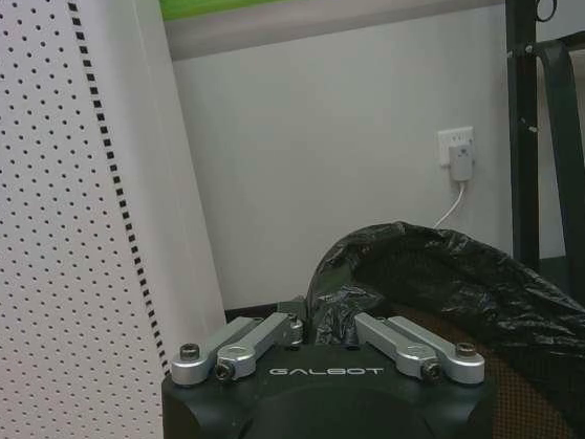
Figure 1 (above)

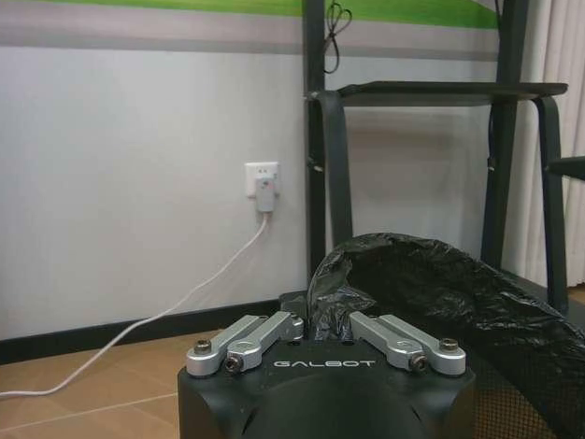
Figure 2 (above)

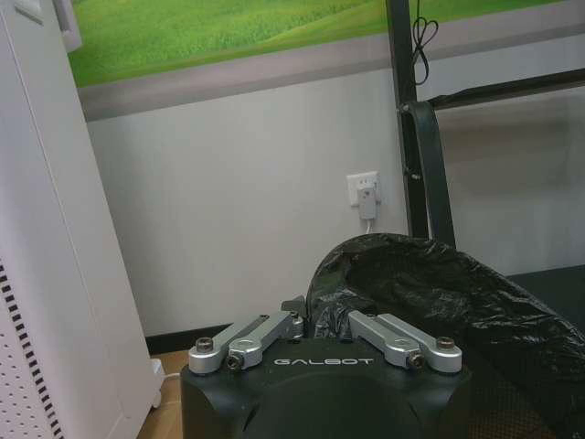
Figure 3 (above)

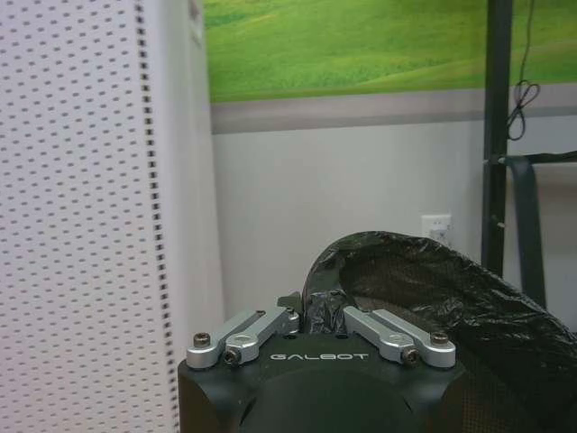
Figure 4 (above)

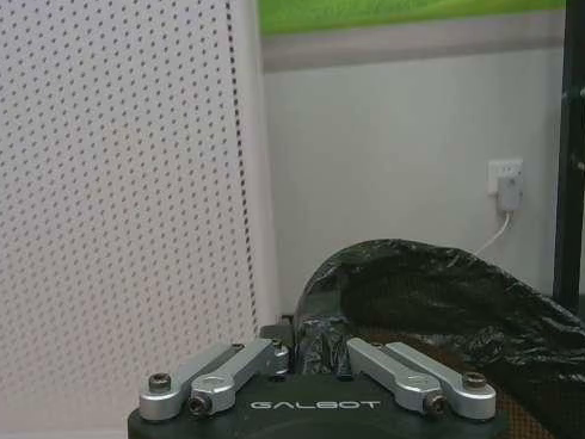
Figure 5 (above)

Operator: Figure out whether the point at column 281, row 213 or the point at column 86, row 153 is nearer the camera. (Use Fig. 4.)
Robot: the point at column 86, row 153
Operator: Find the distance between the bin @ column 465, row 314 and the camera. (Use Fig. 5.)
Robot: approx. 299 millimeters
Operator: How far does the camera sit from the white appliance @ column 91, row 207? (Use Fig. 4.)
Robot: approx. 468 millimeters
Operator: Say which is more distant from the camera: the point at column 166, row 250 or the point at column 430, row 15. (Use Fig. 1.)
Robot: the point at column 430, row 15
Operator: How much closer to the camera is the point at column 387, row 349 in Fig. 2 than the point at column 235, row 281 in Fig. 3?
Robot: 898 millimeters
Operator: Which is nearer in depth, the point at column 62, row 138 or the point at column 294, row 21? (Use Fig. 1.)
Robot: the point at column 62, row 138
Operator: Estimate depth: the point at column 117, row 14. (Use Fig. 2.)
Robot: approx. 770 millimeters
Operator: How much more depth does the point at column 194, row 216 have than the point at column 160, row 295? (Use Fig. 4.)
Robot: approx. 76 millimeters
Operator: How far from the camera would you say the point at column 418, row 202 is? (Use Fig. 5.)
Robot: approx. 1194 millimeters
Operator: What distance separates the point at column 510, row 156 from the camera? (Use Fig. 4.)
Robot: approx. 782 millimeters
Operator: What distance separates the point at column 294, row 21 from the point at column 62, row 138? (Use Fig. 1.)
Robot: approx. 635 millimeters
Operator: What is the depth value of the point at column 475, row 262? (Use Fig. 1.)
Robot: approx. 289 millimeters
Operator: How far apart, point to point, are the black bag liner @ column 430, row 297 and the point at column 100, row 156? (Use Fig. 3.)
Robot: approx. 937 millimeters
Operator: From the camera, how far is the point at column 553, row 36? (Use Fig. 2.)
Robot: approx. 934 millimeters
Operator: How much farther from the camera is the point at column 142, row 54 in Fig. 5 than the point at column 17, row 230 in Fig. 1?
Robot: 149 millimeters
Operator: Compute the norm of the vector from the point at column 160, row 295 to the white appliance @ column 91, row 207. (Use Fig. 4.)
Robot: approx. 147 millimeters
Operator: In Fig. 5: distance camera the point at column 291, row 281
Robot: approx. 1238 millimeters
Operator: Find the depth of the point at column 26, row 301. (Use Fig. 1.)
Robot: approx. 496 millimeters
